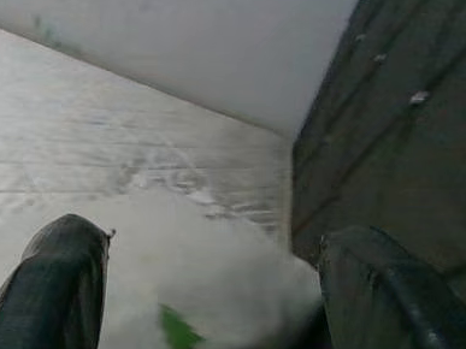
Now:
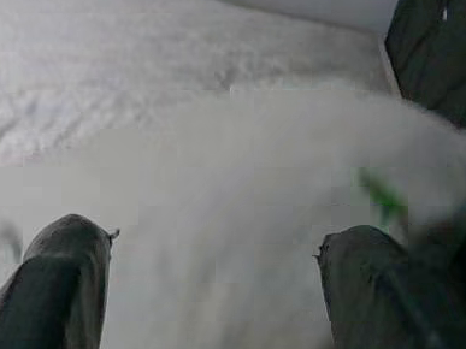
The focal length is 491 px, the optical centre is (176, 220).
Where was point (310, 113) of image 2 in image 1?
[143, 241]
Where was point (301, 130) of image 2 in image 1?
[123, 261]
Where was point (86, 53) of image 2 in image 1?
[0, 129]
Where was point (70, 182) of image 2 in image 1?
out of view
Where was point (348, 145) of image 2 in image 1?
[159, 280]
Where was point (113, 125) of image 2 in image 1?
[3, 209]
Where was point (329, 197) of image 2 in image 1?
[118, 334]
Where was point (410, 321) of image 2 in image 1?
on the gripper
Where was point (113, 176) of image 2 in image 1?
out of view
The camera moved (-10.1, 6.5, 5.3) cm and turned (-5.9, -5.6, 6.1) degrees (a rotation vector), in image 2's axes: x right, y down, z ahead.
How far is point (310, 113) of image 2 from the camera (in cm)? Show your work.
Same point in image 1: (143, 241)
Lens distortion: small
With the camera's turn undone = (143, 241) rotated by (5.9, 5.6, -6.1) degrees = (191, 191)
Parallax in x = 191 − 310 = -119 px
Pixels from centre = 191 − 176 = 15 px
Depth = (focal length × move right − pixels from centre × move ahead) ÷ parallax = (491 × (-10.1) − 15 × 5.3) ÷ (-119) = (-4959.1 − 79.5) ÷ (-119) = -5038.6 ÷ (-119) = 42.3 cm
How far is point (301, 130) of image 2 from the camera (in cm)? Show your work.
Same point in image 1: (123, 261)
Lens distortion: small
With the camera's turn undone = (123, 261) rotated by (5.9, 5.6, -6.1) degrees = (173, 213)
Parallax in x = 173 − 301 = -128 px
Pixels from centre = 173 − 176 = -3 px
Depth = (focal length × move right − pixels from centre × move ahead) ÷ parallax = (491 × (-10.1) − (-3) × 5.3) ÷ (-128) = (-4959.1 − (-15.9)) ÷ (-128) = -4943.2 ÷ (-128) = 38.6 cm
